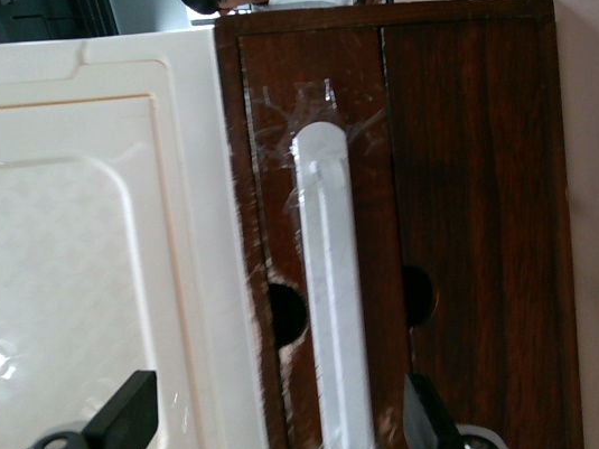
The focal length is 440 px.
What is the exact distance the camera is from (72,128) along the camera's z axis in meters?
0.247

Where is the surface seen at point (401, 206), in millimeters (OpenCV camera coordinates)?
(61, -11, 260)

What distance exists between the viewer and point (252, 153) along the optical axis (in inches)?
9.62

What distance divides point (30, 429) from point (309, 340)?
0.174 meters

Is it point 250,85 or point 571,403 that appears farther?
point 571,403

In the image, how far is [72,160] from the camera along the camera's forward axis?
0.820ft

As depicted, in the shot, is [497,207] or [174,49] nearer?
[174,49]

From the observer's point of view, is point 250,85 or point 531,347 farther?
point 531,347

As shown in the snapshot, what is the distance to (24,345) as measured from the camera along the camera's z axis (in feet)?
0.849

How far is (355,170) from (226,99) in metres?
0.083

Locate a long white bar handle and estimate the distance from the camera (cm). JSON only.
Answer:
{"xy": [335, 302], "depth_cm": 24.4}

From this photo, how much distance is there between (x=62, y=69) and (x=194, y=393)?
20.4cm

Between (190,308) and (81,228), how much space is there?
3.11 inches

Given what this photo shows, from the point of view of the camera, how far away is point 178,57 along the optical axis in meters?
0.248

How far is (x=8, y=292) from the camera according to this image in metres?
0.255

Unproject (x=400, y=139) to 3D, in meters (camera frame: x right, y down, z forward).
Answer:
(0.060, -0.050, 0.255)

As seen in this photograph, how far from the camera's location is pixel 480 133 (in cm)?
26.2

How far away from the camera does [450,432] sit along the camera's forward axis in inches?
4.40

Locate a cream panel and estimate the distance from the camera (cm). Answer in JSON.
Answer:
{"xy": [59, 258], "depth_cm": 25.6}
